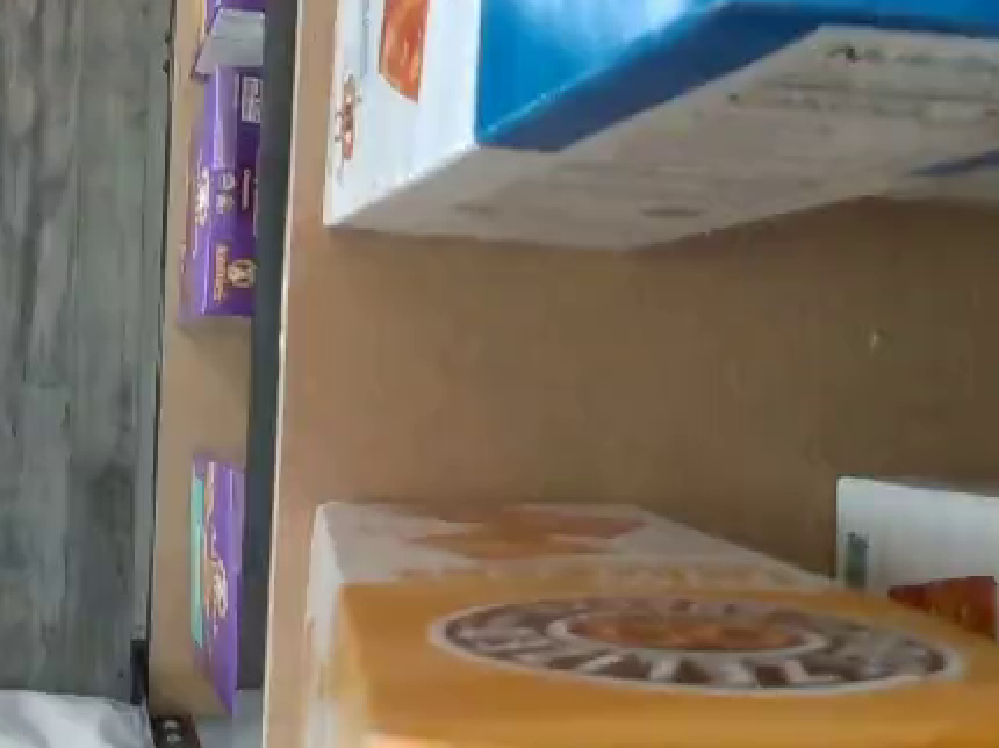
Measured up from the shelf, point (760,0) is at 21 cm.
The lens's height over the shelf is 32 cm.
